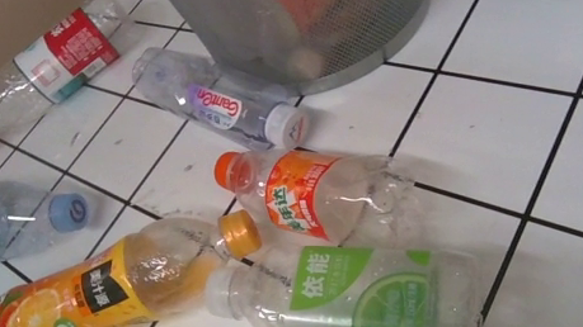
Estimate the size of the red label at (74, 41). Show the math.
True span ≈ 5.3 cm
Opposite edges: (59, 22), (93, 63)
Apparent span = √((93 - 59)² + (63 - 22)²) = 53 px
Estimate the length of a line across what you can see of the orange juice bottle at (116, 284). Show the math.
True span ≈ 5.2 cm
Opposite edges: (101, 252), (134, 322)
Apparent span = √((134 - 101)² + (322 - 252)²) = 77 px
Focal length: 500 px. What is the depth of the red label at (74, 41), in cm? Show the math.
Distance from the camera = focal length · true span / apparent span = 500 · 5.3 / 53 = 50.0 cm
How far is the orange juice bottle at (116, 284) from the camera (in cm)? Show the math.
Distance from the camera = focal length · true span / apparent span = 500 · 5.2 / 77 = 33.8 cm
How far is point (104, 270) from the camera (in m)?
0.33
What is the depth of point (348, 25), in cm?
37.6
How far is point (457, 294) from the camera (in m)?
0.24
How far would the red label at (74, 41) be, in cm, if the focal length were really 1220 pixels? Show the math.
Distance from the camera = focal length · true span / apparent span = 1220 · 5.3 / 53 = 122.0 cm
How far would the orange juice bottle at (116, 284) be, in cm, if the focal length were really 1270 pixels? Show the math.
Distance from the camera = focal length · true span / apparent span = 1270 · 5.2 / 77 = 85.8 cm
